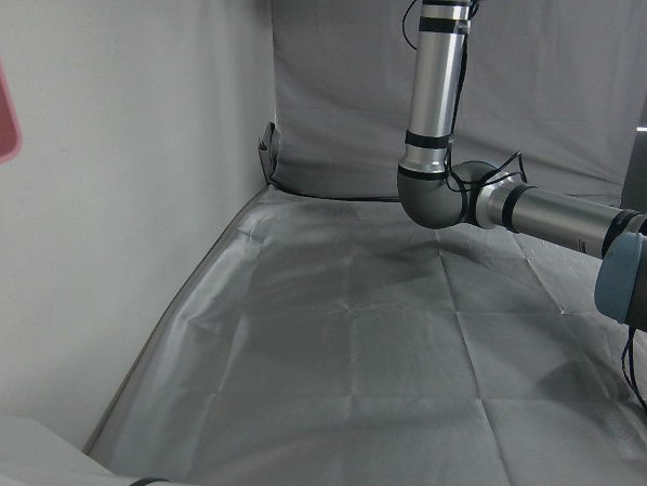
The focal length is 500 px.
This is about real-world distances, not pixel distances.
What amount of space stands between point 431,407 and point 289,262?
42.9 cm

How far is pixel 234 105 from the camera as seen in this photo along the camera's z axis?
40.79 inches

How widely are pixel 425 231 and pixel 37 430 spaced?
0.886 m

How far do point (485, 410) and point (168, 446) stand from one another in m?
0.401

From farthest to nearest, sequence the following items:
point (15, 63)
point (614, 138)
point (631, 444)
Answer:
1. point (614, 138)
2. point (631, 444)
3. point (15, 63)

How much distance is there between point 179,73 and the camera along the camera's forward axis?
774mm

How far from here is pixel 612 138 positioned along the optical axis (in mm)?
1253

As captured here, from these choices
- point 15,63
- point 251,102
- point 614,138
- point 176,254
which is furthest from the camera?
point 614,138

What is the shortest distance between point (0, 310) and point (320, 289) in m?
0.538

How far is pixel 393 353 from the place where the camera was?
0.751m

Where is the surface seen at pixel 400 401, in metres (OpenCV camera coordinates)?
(0.103, 0.211, 0.664)

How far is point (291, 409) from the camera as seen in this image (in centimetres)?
64.6

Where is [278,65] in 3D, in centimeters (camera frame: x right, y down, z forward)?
(-11.9, -47.0, 133.0)

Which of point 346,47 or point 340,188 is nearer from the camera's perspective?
point 346,47

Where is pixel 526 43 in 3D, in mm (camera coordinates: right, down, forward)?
(487, -478, 1198)

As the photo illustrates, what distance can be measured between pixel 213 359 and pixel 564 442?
0.474m

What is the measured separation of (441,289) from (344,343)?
0.244 metres

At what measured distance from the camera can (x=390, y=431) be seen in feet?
2.022

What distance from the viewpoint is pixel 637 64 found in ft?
3.884

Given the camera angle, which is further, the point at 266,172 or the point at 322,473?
the point at 266,172

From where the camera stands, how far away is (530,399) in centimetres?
66.9

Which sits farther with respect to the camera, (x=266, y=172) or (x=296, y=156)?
(x=296, y=156)

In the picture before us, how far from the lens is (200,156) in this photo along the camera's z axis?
34.35 inches
